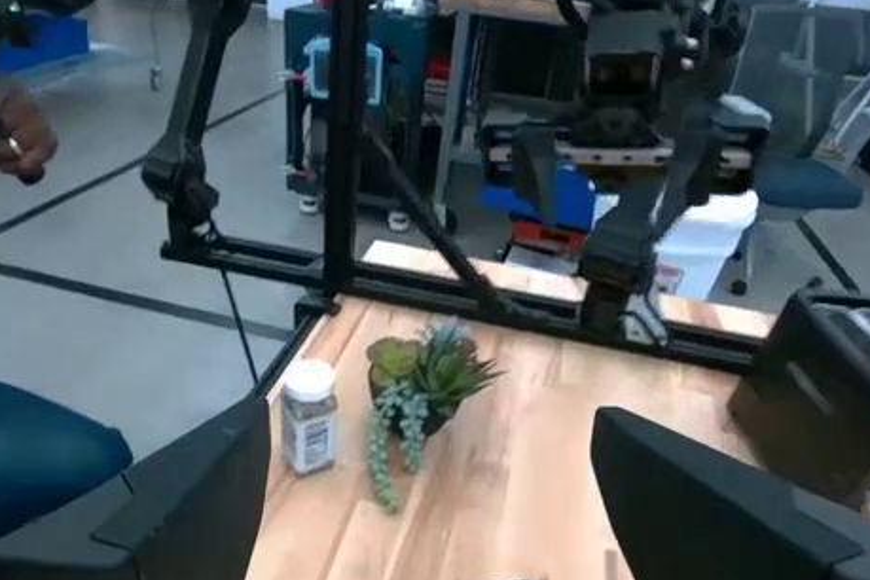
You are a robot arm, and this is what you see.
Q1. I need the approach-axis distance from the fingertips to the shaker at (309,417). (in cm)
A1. I'd say 38.5 cm.

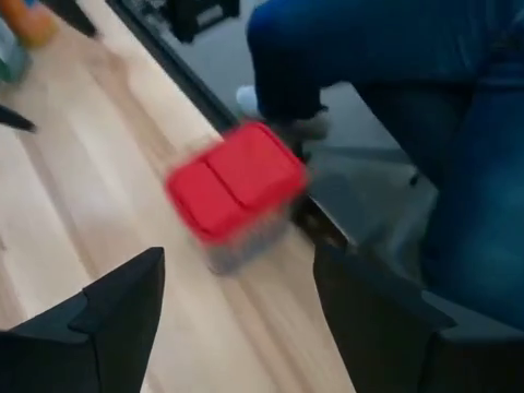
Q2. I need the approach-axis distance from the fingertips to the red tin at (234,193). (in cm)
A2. I'd say 6.9 cm.

